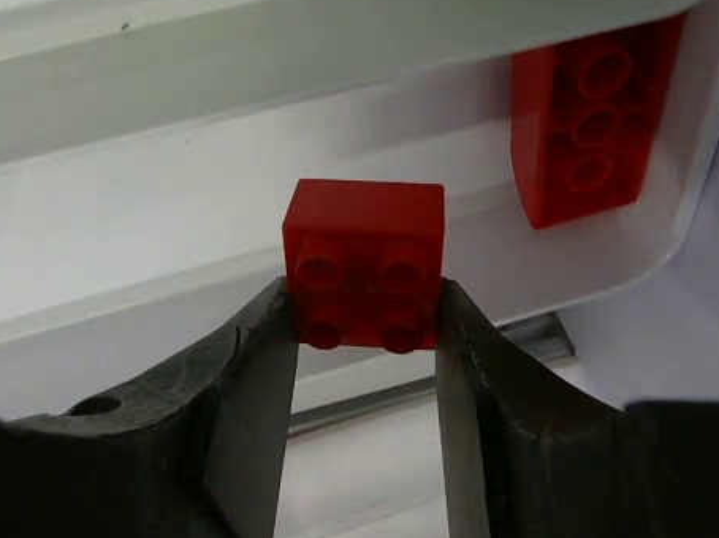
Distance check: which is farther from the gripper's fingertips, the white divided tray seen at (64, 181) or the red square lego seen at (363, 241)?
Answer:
the white divided tray
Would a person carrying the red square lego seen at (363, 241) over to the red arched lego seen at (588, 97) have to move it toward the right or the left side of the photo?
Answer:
right
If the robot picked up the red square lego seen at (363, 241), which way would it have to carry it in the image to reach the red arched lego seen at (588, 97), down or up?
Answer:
up
